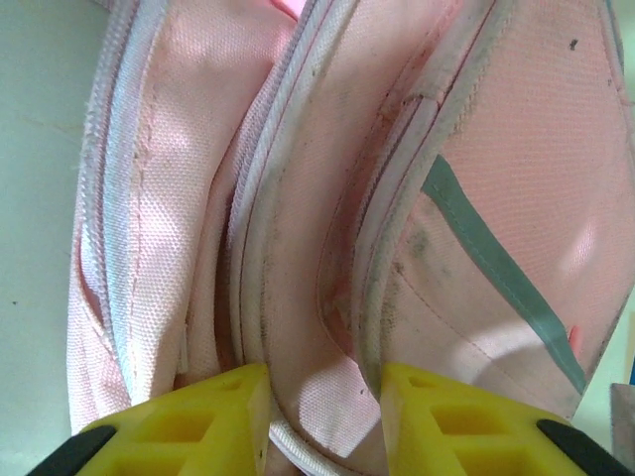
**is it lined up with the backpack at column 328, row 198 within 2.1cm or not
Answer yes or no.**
No

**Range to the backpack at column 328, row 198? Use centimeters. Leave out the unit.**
10.5

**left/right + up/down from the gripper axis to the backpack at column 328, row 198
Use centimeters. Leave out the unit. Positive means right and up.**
0.1, 3.6

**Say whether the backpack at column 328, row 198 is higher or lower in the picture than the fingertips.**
Higher

